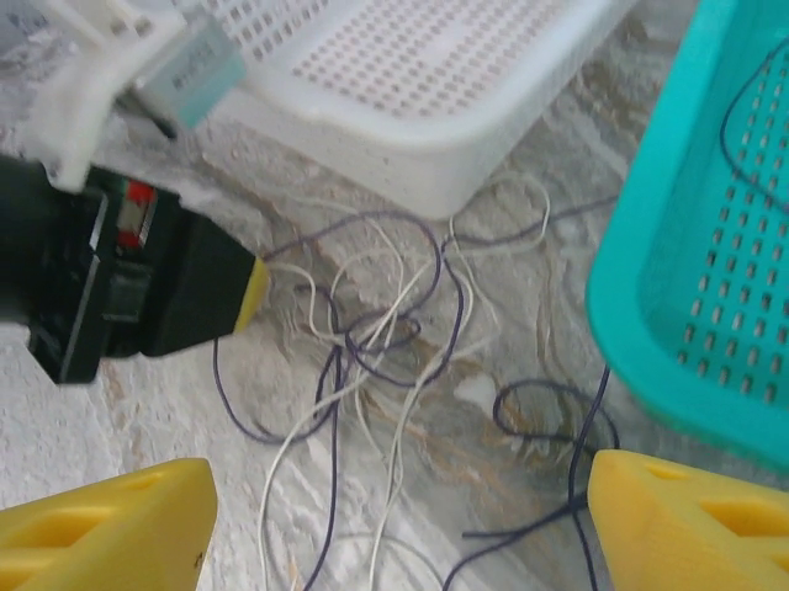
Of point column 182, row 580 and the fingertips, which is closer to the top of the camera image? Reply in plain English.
The fingertips are nearer the top of the camera image than point column 182, row 580.

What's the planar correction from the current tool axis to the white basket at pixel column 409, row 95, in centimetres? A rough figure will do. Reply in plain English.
In gripper coordinates, pointing the fingers straight at the white basket at pixel column 409, row 95 calls for a shift of 1 centimetre right and 6 centimetres up.

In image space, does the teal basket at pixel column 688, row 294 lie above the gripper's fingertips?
Yes.

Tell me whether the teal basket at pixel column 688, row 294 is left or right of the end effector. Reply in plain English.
Aligning the TCP with the teal basket at pixel column 688, row 294 requires a shift to the right.

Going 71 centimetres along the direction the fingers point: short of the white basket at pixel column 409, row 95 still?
no

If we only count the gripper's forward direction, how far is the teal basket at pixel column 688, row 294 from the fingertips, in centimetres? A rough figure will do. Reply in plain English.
The forward offset of the teal basket at pixel column 688, row 294 from the gripper's fingertips along the gripper's pointing direction is 14 centimetres.

